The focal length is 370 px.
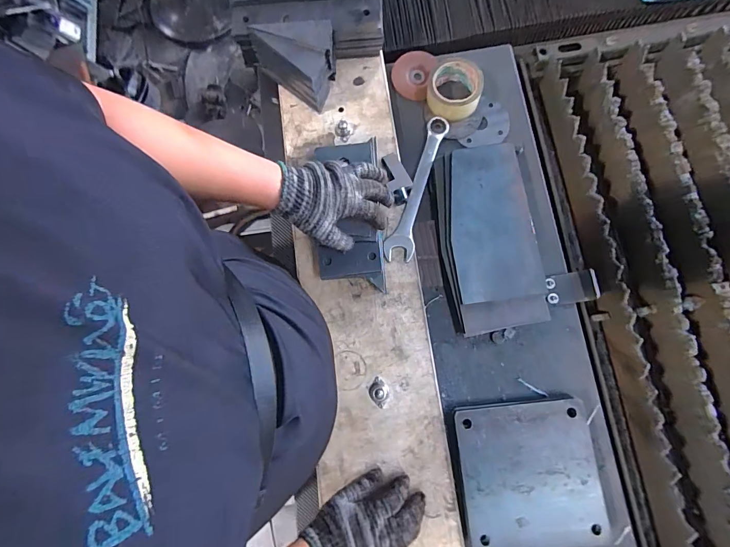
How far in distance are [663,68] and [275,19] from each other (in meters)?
0.770

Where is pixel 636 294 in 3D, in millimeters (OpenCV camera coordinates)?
(517, 38, 694)

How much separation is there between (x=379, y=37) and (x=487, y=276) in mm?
467

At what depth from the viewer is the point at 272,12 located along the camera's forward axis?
25.51 inches

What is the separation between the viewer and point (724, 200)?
0.641 meters

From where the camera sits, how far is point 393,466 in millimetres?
588

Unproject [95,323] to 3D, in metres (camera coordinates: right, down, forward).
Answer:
(-0.136, 0.025, 0.196)

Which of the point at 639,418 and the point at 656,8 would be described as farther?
the point at 656,8

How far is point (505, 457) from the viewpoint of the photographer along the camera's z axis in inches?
22.42

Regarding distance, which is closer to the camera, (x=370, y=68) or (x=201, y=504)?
(x=201, y=504)

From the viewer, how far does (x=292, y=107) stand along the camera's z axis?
0.709m

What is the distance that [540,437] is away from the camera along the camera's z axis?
0.569 metres

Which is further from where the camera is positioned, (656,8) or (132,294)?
(656,8)

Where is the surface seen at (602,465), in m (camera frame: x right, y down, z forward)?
(0.375, 0.301, 0.585)

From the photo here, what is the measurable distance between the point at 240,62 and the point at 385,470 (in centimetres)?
181.6

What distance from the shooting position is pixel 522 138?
27.18 inches

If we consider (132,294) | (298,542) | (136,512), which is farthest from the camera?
(298,542)

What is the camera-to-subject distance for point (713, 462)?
58.5 cm

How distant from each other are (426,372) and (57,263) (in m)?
0.517

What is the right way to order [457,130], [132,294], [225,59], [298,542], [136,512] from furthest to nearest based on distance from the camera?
[225,59], [457,130], [298,542], [132,294], [136,512]

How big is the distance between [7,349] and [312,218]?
37.0cm

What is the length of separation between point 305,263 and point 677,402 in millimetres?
695

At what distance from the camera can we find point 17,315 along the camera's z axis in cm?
17.4
